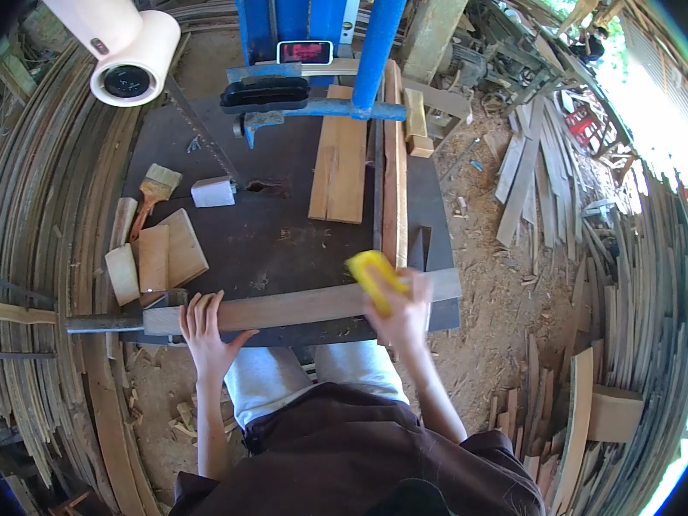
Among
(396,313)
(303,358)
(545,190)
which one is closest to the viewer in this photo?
(396,313)

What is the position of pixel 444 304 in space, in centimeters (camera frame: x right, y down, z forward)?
(21.5, 9.9, 53.1)

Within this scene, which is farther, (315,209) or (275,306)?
(315,209)

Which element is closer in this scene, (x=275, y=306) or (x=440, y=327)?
(x=275, y=306)

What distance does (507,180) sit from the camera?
153.1 cm

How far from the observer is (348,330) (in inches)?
19.15

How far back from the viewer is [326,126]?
1.841 feet

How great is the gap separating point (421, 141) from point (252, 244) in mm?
447

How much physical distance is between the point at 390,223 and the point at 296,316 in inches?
9.53

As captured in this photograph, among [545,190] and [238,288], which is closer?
[238,288]

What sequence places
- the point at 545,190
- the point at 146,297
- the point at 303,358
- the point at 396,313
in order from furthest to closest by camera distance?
the point at 545,190
the point at 303,358
the point at 146,297
the point at 396,313

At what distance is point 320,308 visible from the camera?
0.43 metres

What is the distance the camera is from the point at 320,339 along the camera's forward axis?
49.2cm

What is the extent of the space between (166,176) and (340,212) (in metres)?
0.41

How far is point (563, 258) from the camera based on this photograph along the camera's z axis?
151.8 centimetres

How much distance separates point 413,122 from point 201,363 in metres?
0.69

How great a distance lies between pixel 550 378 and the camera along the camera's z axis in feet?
3.94

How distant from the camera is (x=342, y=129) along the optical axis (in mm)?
565

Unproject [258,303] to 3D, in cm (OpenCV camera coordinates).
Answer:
(-14.0, 7.4, 41.3)

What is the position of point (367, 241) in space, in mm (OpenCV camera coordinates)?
(47, -33, 527)

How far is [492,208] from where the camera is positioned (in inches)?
60.60

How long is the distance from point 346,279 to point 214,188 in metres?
0.32

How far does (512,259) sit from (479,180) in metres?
0.57
